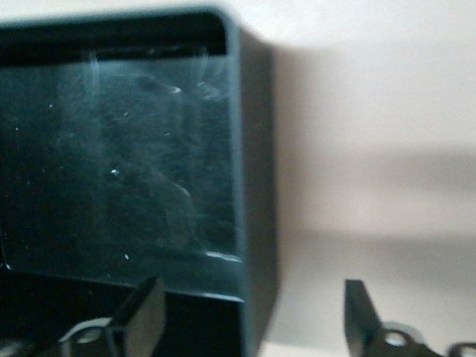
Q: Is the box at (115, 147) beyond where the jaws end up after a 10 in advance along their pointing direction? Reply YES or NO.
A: NO
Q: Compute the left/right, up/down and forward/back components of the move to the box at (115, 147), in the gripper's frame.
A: The TCP reaches the box at (115, 147) after a tool-frame translation of 0.132 m to the left, 0.045 m up and 0.178 m forward.
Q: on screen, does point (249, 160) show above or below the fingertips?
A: Point (249, 160) appears above the fingertips in the 2D image.
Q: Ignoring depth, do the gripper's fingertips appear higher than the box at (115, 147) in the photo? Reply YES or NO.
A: NO.
